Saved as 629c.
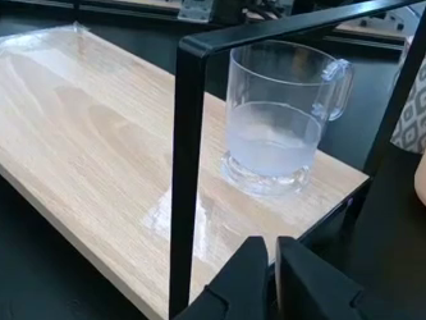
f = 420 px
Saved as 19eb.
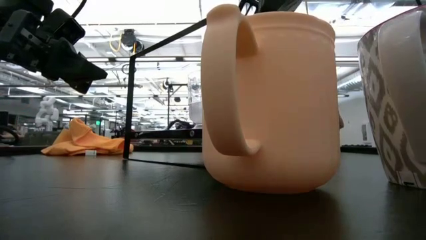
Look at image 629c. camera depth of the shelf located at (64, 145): 31.7 centimetres
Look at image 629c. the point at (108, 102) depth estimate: 37.3 centimetres
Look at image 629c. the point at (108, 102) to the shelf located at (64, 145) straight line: 7.1 centimetres
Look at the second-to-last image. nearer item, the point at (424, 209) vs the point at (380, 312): the point at (380, 312)
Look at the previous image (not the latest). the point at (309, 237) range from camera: 31.2 centimetres
